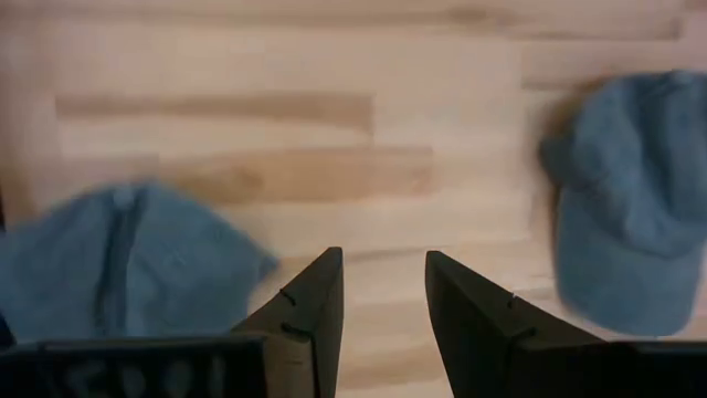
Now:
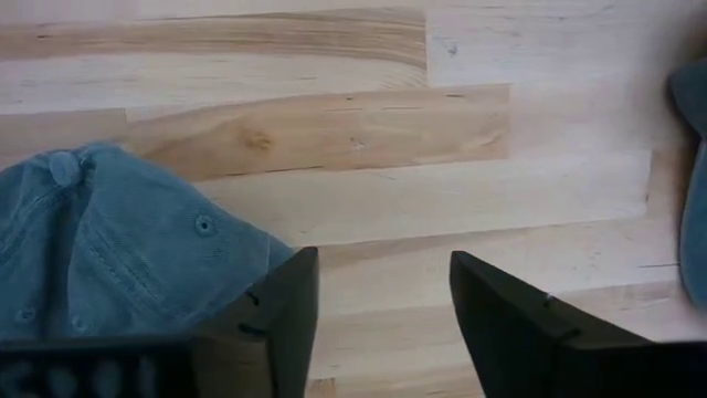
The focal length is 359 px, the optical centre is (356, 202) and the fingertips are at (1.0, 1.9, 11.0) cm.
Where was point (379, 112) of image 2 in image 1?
[339, 162]
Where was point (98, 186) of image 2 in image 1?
[147, 209]
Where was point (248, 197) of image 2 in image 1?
[245, 220]
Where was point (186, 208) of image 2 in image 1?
[209, 226]
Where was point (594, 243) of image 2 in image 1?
[495, 258]
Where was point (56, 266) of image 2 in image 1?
[113, 265]
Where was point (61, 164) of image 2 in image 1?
[122, 193]
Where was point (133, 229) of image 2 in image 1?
[172, 239]
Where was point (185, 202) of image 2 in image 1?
[209, 223]
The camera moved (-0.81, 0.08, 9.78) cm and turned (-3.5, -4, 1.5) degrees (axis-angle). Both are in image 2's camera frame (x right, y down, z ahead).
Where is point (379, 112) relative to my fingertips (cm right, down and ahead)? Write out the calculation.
Match in image 1: (339, 162)
Lens distortion: small
Without the rotation = (339, 162) rotated by (3.5, 4, -1.5) degrees = (363, 140)
Shift in y = 140 - 112 = 28 px
Pixels from centre = 140 - 202 = -62 px
Depth = (focal length * move down - pixels from centre * move ahead) / shift = (359 * 0.08 - (-62) * 9.78) / 28 = (28.72 - (-606.36)) / 28 = 635.08 / 28 = 22.7 cm
Right of the camera = (x - centre x) * depth / focal length = (379 - 356) * 22.7 / 359 = 1.5 cm
Down from the camera = (y - centre y) * depth / focal length = (112 - 202) * 22.7 / 359 = -5.7 cm
From the fingertips = (right, down, depth) - fingertips = (1.5, -5.7, 22.7) - (1.0, 1.9, 11.0) = (0.5, -7.6, 11.7) cm
Between the fingers? no
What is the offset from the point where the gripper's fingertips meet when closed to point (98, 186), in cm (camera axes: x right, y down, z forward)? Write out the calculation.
Match in image 1: (147, 209)
Lens distortion: small
Without the rotation = (147, 209) rotated by (3.5, 4, -1.5) degrees = (179, 192)
Shift in x = 179 - 98 = 81 px
Pixels from centre = 179 - 356 = -177 px
Depth = (focal length * move right - pixels from centre * move ahead) / shift = (359 * (-0.81) - (-177) * 9.78) / 81 = (-290.79 - (-1731.06)) / 81 = 1440.27 / 81 = 17.8 cm
Right of the camera: about -13.0 cm
Down from the camera: about -0.8 cm
From the fingertips = (right, down, depth) - fingertips = (-13.0, -0.8, 17.8) - (1.0, 1.9, 11.0) = (-14.0, -2.7, 6.8) cm
Between the fingers? no
